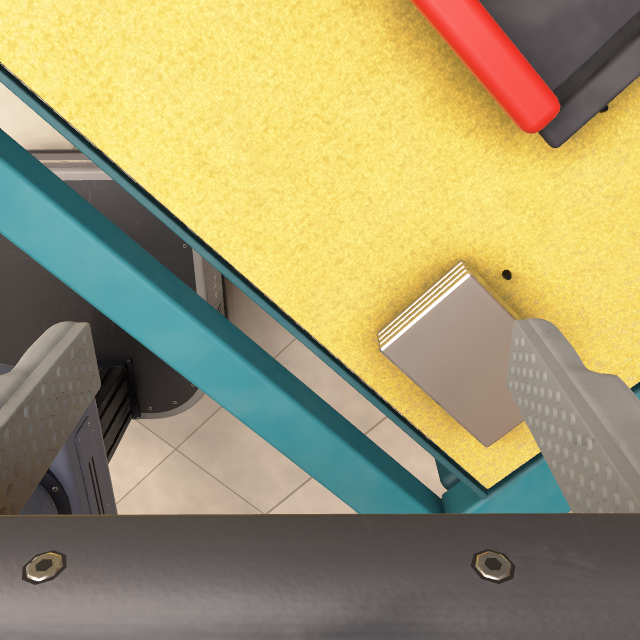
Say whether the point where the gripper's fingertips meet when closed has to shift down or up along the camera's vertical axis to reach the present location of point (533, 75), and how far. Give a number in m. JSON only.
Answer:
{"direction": "up", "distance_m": 0.149}

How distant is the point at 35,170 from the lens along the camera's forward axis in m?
0.461

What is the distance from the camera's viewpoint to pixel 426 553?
70 mm

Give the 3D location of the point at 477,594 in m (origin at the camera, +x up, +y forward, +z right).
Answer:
(-0.029, 0.064, 0.017)

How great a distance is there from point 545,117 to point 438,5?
0.089 m

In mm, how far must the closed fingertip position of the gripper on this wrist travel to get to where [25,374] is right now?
67

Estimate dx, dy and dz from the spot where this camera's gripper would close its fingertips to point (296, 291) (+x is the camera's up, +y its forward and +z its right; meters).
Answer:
(0.031, 0.308, -0.013)

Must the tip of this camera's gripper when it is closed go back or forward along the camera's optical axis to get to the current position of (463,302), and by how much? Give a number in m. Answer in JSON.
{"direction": "forward", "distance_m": 0.276}

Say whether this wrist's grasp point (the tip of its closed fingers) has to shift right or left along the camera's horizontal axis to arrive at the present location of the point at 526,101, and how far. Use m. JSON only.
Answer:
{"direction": "right", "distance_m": 0.125}

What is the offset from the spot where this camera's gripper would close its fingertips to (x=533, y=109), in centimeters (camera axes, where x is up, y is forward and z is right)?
(13.2, 19.1, 13.0)

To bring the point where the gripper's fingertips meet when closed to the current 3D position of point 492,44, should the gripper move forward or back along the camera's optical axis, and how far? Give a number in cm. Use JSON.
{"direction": "forward", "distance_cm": 17.6}

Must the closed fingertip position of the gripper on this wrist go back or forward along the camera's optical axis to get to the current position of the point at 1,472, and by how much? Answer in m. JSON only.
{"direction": "back", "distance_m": 0.047}

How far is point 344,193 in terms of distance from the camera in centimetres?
43.9

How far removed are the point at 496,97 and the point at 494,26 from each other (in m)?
0.038

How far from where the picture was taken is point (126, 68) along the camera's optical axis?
1.328 feet

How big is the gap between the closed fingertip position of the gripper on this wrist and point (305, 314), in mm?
317

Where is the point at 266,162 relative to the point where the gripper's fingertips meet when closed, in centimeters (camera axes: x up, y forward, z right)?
(12.1, 26.6, -3.3)

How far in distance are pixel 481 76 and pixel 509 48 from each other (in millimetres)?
20

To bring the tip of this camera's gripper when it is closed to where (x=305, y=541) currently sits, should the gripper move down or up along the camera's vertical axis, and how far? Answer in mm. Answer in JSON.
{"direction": "down", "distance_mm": 17}

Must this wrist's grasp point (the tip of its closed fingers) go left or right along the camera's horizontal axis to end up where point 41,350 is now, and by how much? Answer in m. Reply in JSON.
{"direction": "left", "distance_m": 0.061}
